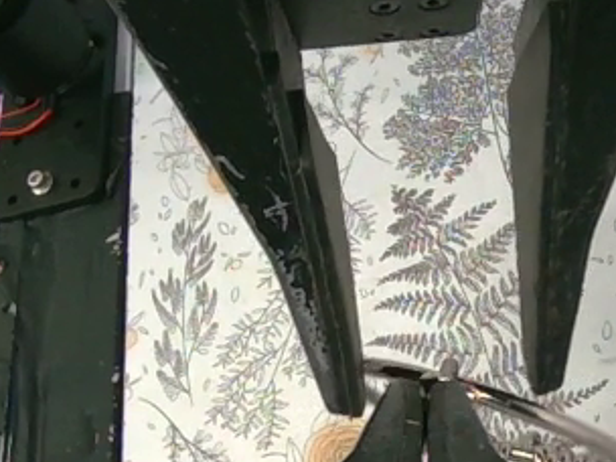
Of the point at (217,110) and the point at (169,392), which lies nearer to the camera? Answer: The point at (217,110).
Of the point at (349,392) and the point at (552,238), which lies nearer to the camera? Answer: The point at (552,238).
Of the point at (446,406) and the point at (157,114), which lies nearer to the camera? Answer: The point at (446,406).
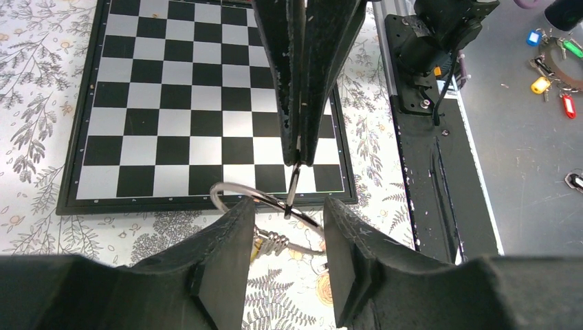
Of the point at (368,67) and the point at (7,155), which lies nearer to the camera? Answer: The point at (7,155).
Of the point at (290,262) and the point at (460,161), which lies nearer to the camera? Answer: The point at (290,262).
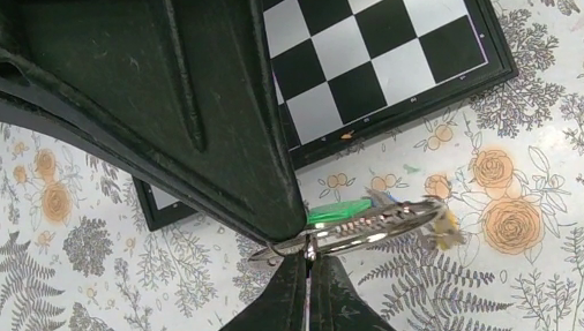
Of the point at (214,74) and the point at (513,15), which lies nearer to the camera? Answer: The point at (214,74).
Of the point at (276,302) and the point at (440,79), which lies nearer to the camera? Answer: The point at (276,302).
